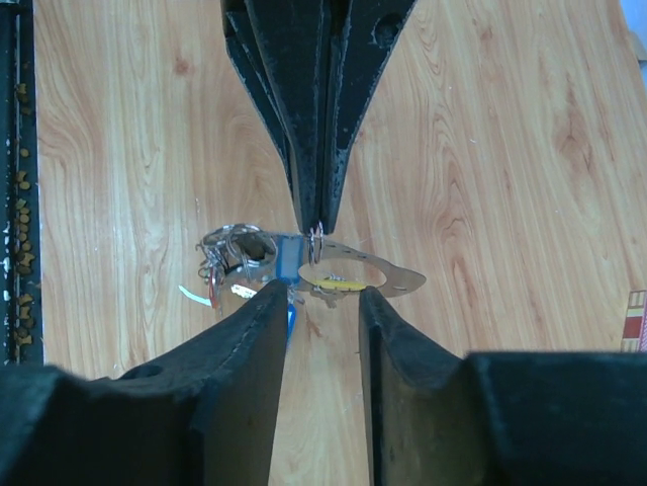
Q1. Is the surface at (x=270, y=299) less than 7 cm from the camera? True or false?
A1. False.

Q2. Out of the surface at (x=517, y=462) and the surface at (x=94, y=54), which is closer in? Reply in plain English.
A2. Of the surface at (x=517, y=462) and the surface at (x=94, y=54), the camera is closer to the surface at (x=517, y=462).

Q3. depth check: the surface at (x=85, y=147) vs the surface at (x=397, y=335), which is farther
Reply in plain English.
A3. Checking the surface at (x=85, y=147) against the surface at (x=397, y=335), the farther from the camera turns out to be the surface at (x=85, y=147).

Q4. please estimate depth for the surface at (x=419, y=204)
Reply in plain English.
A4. The surface at (x=419, y=204) appears at a camera distance of 43.1 cm.

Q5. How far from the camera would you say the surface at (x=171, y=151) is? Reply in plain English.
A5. The distance from the camera to the surface at (x=171, y=151) is 37.8 cm.

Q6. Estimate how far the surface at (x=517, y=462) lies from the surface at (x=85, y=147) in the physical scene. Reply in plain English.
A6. The direct distance between the surface at (x=85, y=147) and the surface at (x=517, y=462) works out to 40.3 cm.

